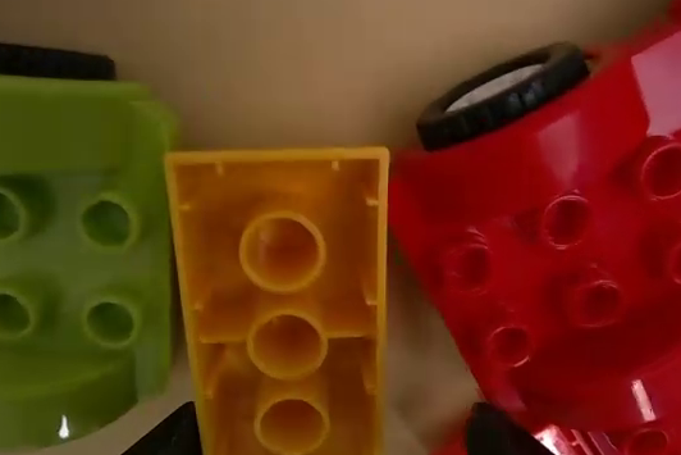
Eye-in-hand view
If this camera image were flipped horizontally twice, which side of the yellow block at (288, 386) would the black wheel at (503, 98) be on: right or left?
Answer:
right
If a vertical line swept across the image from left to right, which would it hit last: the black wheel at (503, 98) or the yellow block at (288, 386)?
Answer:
the black wheel
